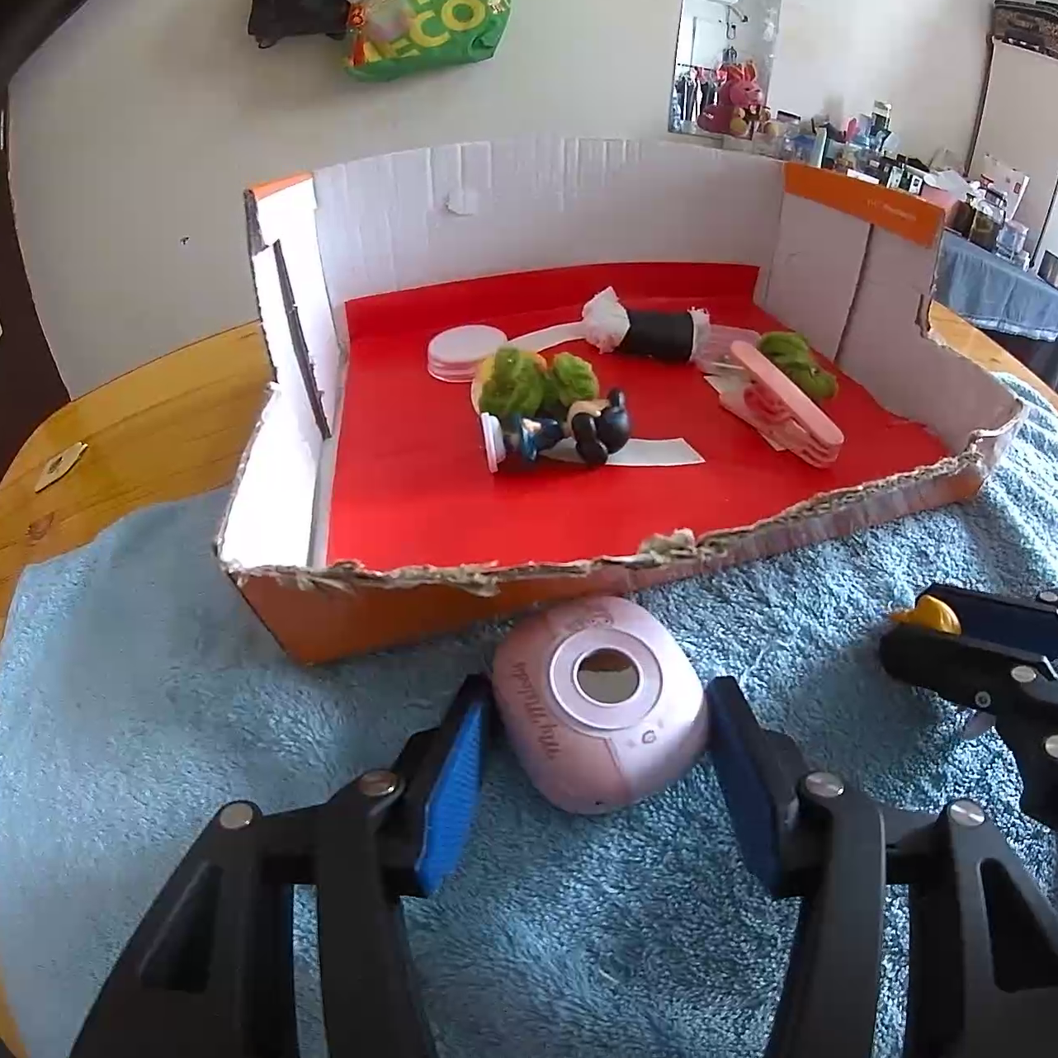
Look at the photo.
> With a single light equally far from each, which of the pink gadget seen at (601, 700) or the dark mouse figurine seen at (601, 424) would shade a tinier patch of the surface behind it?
the dark mouse figurine
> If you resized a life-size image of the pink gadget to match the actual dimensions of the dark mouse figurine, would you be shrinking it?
yes
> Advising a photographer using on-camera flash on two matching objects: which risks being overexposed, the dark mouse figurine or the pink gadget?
the pink gadget
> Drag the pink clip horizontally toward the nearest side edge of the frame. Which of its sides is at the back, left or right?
left
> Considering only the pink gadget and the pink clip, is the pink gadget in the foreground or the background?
the foreground
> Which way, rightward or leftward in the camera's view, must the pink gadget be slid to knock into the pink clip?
rightward
